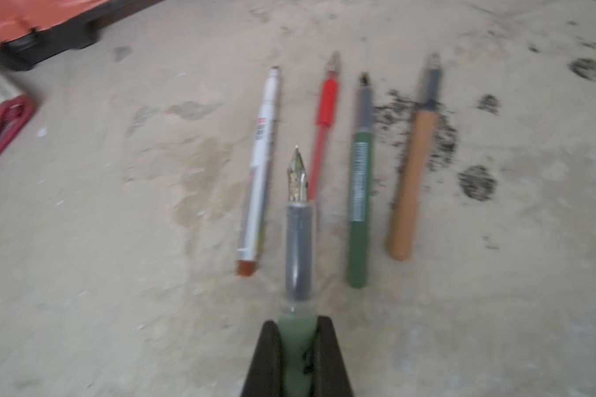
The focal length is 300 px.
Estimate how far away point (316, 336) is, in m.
0.084
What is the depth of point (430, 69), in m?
0.187
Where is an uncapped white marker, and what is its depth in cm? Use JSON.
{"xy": [259, 169], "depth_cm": 17.7}
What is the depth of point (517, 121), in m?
0.169
